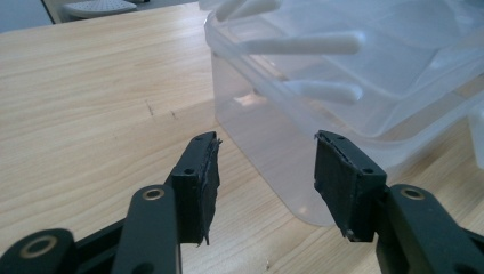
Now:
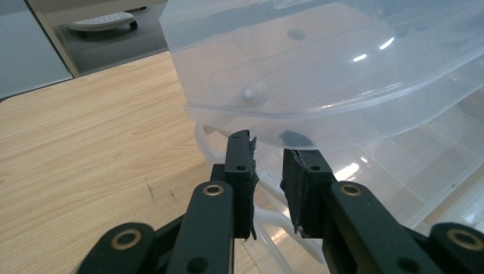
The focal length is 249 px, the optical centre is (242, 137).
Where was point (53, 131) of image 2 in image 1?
[51, 59]
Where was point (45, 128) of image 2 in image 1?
[43, 56]
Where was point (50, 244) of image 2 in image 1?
[42, 148]
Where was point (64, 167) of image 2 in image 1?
[61, 87]
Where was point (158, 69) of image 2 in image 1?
[162, 18]
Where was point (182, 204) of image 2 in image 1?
[182, 122]
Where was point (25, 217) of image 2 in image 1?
[16, 125]
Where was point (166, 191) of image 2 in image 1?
[166, 111]
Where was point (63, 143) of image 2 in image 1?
[61, 69]
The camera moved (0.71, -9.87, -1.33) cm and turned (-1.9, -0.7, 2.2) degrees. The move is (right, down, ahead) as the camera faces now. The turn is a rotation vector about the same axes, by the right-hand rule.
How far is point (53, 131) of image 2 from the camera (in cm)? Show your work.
Match in image 1: (51, 59)
Lens distortion: small
Corrected for the turn = (51, 59) rotated by (1.9, 0.7, -2.2) degrees = (51, 58)
Parallax in y = 58 - 131 = -73 px
Pixels from centre = 58 - 137 = -79 px
Depth = (focal length * move down - pixels from centre * move ahead) / parallax = (249 * (-9.87) - (-79) * (-1.33)) / (-73) = (-2457.63 - 105.07) / (-73) = -2562.7 / (-73) = 35.1 cm
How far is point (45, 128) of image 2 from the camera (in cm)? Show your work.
Match in image 1: (43, 56)
Lens distortion: small
Corrected for the turn = (43, 56) rotated by (1.9, 0.7, -2.2) degrees = (43, 55)
Parallax in y = 55 - 128 = -73 px
Pixels from centre = 55 - 137 = -82 px
Depth = (focal length * move down - pixels from centre * move ahead) / parallax = (249 * (-9.87) - (-82) * (-1.33)) / (-73) = (-2457.63 - 109.06) / (-73) = -2566.69 / (-73) = 35.2 cm
